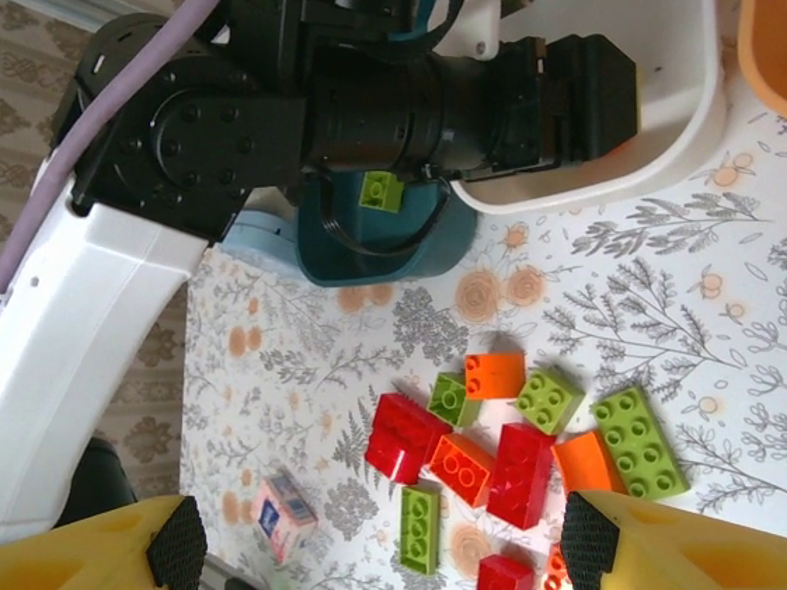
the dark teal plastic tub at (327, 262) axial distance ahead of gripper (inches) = 15
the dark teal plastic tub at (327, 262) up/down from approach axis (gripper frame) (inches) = down: 4
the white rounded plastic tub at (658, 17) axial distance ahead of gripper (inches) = 12
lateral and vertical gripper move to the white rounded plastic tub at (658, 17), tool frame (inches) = right: 7; up: 4
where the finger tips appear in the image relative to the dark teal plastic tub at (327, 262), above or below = below
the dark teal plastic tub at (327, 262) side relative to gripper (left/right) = left
